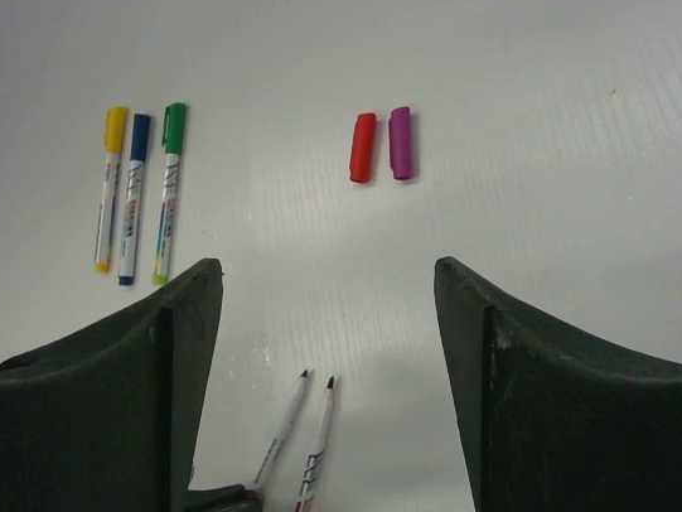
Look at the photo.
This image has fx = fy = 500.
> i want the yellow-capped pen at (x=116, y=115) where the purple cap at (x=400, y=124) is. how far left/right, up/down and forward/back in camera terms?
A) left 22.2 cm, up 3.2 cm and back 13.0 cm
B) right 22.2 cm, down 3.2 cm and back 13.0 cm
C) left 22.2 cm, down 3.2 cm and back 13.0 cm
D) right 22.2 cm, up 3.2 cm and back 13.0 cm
B
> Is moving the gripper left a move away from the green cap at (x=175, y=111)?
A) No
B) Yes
A
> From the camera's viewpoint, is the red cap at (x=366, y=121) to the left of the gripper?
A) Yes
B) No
B
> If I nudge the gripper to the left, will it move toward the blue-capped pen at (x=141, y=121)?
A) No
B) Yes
B
